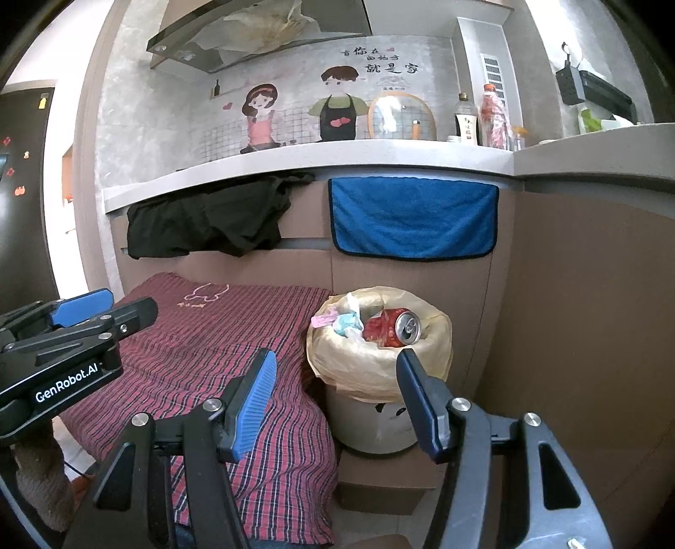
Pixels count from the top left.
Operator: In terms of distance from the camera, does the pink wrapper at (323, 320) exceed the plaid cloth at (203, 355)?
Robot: yes
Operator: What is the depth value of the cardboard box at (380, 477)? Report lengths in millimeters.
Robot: 390 millimeters
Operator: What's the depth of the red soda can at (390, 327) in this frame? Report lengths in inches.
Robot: 15.1 inches
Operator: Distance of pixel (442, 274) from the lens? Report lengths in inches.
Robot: 21.1 inches
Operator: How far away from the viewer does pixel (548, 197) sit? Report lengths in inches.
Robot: 12.2 inches
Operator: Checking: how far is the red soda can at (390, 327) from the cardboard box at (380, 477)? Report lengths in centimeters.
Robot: 30.2 centimeters
